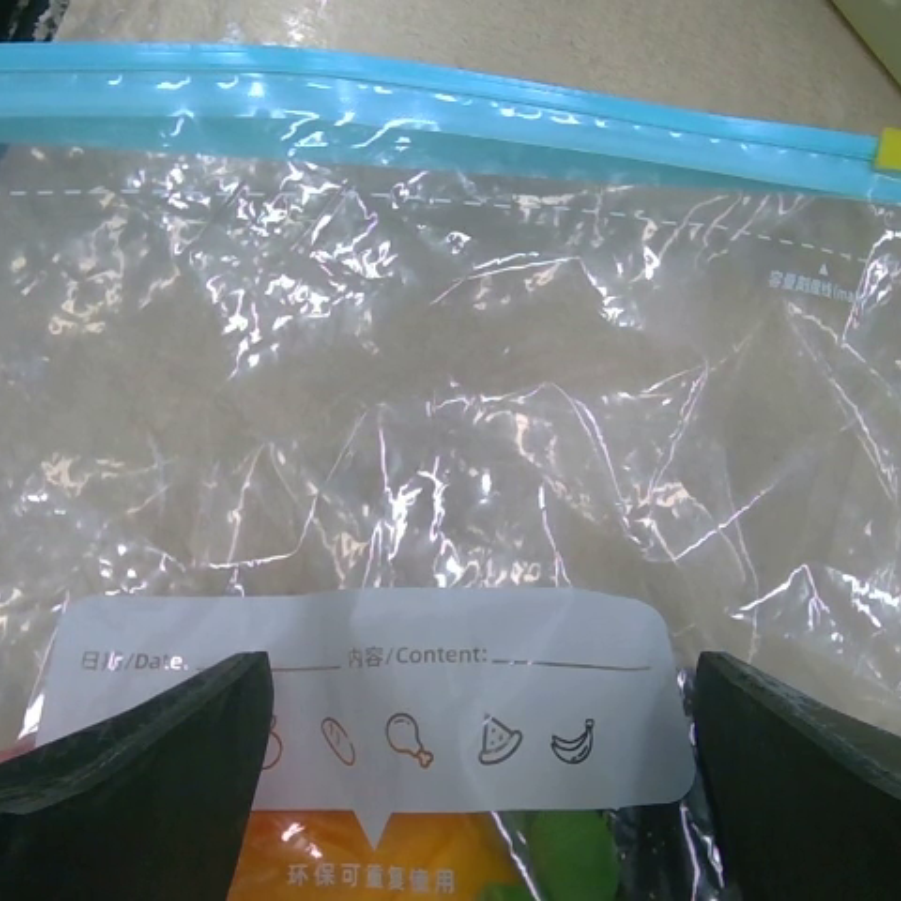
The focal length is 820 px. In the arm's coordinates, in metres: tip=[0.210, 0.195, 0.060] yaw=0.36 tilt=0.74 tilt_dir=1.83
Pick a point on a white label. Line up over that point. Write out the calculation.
White label: at (477, 699)
Spot straight below the gripper: (482, 661)
Error right in the picture ≈ -0.001 m
Error up in the picture ≈ -0.006 m
Picture right, in the arm's axes = (cos(yaw), sin(yaw)) = (cos(0.36), sin(0.36)) = (0.936, 0.352)
Picture up, in the arm's axes = (-sin(yaw), cos(yaw)) = (-0.352, 0.936)
Move = error right × picture right + error up × picture up = -0.001 × (0.936, 0.352) + (-0.006) × (-0.352, 0.936) = (0.001, -0.006) m
Target = tip + move = (0.210, 0.195) + (0.001, -0.006) = (0.211, 0.189) m
Length of the move = √(0.001² + (-0.006)²) = 0.006 m
Already lined up (within 0.02 m)? 0.006 < 0.02, so yes
